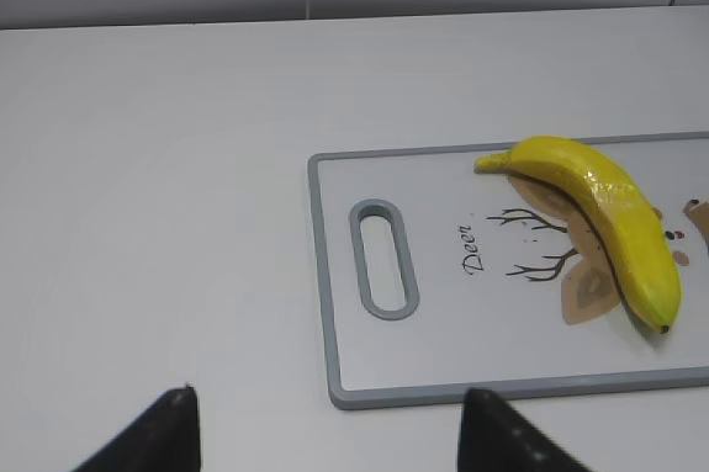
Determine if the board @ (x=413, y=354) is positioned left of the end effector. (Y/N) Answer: N.
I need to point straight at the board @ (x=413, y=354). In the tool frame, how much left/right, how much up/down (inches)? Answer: Right 2.3 in / down 4.4 in.
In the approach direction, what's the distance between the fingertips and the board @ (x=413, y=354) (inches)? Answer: ~9.7 in.
